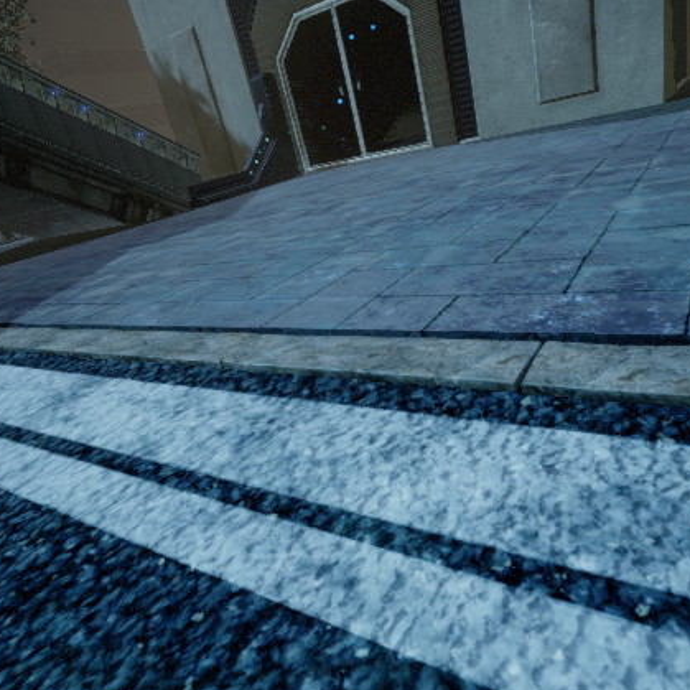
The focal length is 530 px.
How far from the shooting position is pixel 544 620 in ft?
2.70

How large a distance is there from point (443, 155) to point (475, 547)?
28.3 feet

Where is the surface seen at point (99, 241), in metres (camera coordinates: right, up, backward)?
(-3.86, 1.65, -8.56)

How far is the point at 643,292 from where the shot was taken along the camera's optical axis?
1.75 m

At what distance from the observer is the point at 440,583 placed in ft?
3.08

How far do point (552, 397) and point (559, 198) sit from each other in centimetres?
250

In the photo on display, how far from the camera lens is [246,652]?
0.91 m

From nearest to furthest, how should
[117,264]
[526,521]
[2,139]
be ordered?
[526,521] < [117,264] < [2,139]

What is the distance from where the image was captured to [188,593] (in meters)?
1.08

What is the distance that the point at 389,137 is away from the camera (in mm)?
11511

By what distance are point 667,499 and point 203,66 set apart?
48.9 feet

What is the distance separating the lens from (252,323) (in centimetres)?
250

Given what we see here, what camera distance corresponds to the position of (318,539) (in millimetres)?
1123

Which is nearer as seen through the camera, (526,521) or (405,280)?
(526,521)

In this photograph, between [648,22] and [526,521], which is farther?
[648,22]

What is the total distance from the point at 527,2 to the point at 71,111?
25.9 ft

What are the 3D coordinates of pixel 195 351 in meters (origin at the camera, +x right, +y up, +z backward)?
(-0.67, -0.03, -2.42)

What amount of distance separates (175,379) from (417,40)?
33.5ft

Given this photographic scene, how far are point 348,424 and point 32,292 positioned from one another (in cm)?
463

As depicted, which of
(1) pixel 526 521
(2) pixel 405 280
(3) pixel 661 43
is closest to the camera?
(1) pixel 526 521

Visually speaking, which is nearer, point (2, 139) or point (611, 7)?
point (2, 139)

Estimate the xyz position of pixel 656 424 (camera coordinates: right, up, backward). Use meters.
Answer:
(0.75, -0.19, -1.23)

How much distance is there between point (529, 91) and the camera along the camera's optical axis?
31.1ft
